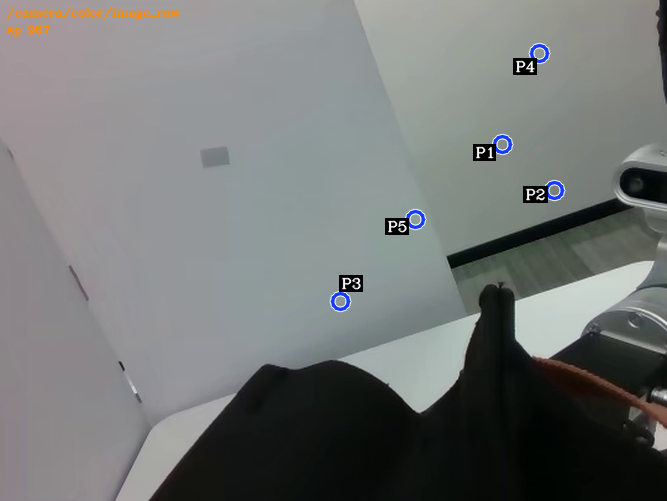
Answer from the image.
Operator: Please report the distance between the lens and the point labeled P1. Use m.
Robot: around 2.65 m
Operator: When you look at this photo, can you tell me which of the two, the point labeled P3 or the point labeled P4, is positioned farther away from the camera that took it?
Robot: the point labeled P4
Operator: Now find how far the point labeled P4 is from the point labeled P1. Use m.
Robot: around 0.32 m
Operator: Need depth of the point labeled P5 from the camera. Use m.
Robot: around 0.85 m
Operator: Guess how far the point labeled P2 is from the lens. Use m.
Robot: around 2.76 m
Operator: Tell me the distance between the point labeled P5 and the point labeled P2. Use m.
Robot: around 2.04 m
